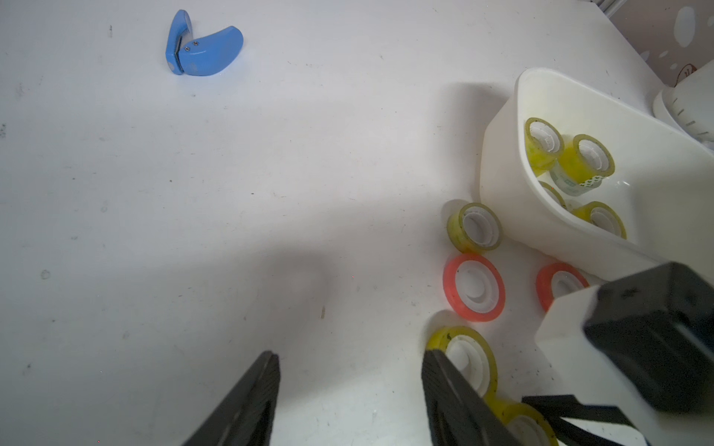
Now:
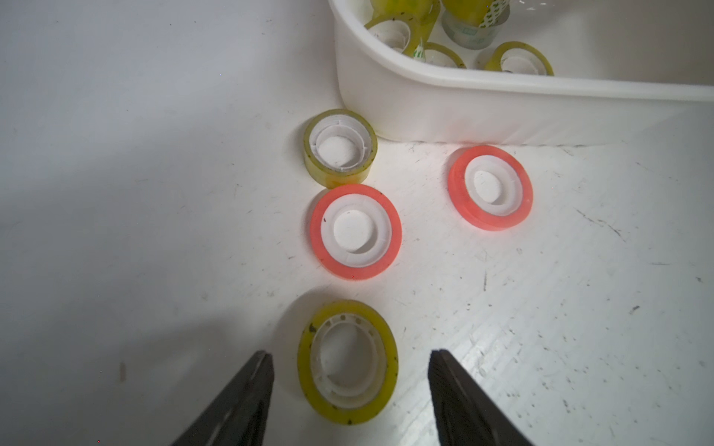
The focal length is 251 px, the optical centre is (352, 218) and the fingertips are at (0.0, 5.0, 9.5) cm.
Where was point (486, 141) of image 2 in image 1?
[568, 262]
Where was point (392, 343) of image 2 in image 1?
[495, 369]
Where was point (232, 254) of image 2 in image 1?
[395, 268]
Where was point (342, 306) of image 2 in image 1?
[467, 331]
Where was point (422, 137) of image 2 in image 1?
[530, 243]
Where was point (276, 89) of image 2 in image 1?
[436, 173]
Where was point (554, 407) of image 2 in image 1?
out of view
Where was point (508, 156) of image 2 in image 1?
[583, 279]
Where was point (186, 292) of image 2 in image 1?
[365, 280]
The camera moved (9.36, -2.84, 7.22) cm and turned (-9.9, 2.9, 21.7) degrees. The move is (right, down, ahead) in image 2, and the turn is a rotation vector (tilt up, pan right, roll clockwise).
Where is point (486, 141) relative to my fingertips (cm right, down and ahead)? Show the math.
In image 1: (568, 262)
Lens distortion: small
With the camera's turn undone = (568, 262) rotated by (9.9, -2.9, -21.7) degrees = (542, 140)
Parallax in x = 542 - 486 = 56 px
Pixels from centre = 542 - 352 = 190 px
Depth = (focal length * move right - pixels from centre * move ahead) / parallax = (251 * 9.36 - 190 * 7.22) / 56 = (2349.36 - 1371.8) / 56 = 977.56 / 56 = 17.5 cm
Right of the camera ~ 9.3 cm
Down from the camera ~ -5.0 cm
Offset = (right, down, depth) - fingertips = (9.3, -5.0, 17.5) - (0.0, 5.0, 9.5) = (9.3, -10.0, 8.0) cm
Is that point where the fingertips would close? no
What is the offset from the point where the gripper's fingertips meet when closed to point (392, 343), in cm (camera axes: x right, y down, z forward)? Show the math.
In image 1: (495, 369)
Lens distortion: small
With the camera's turn undone = (495, 369) rotated by (9.9, -2.9, -21.7) degrees = (504, 259)
Parallax in x = 504 - 392 = 112 px
Pixels from centre = 504 - 352 = 152 px
Depth = (focal length * move right - pixels from centre * move ahead) / parallax = (251 * 9.36 - 152 * 7.22) / 112 = (2349.36 - 1097.44) / 112 = 1251.92 / 112 = 11.2 cm
Right of the camera ~ 1.8 cm
Down from the camera ~ 5.3 cm
Offset = (right, down, depth) - fingertips = (1.8, 5.3, 11.2) - (0.0, 5.0, 9.5) = (1.8, 0.3, 1.7) cm
Is that point where the fingertips would close? maybe
